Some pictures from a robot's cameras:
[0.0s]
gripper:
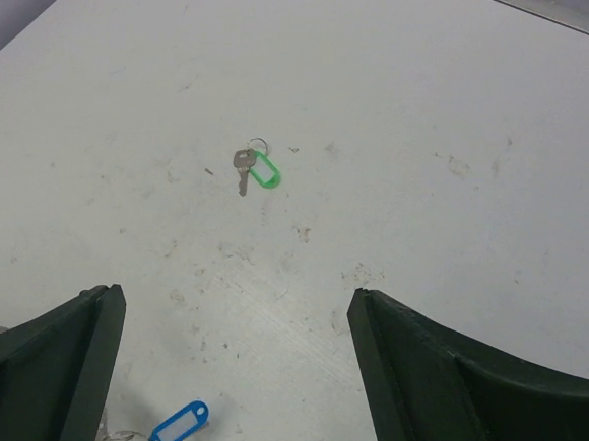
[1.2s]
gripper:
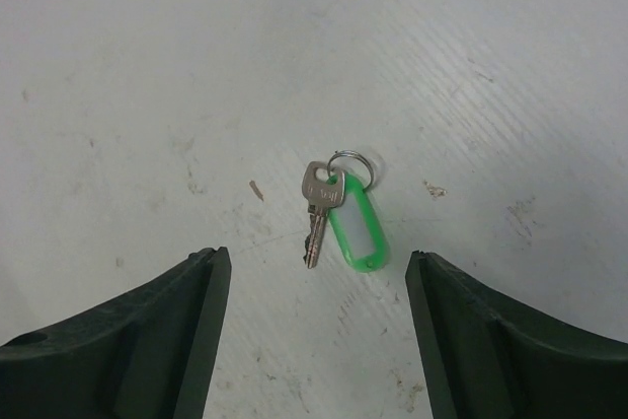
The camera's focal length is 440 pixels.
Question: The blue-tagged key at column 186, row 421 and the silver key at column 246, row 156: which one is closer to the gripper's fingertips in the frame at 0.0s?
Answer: The blue-tagged key.

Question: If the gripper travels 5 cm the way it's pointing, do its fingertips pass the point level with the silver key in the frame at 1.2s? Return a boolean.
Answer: False

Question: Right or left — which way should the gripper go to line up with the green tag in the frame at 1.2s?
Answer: Right.

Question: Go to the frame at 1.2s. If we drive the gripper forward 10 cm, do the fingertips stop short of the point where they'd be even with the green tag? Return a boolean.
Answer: False

